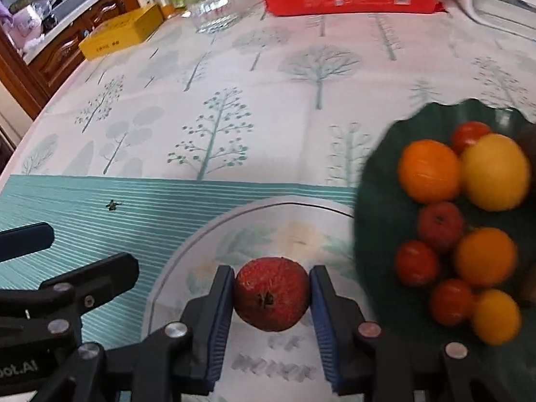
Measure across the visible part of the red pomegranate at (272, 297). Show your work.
Physical span ≈ 3.0 cm
Edge pixels: (272, 256), (272, 332)
Apparent span = 332 − 256 = 76 px
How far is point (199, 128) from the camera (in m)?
0.29
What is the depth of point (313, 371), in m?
0.16
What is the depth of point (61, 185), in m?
0.30
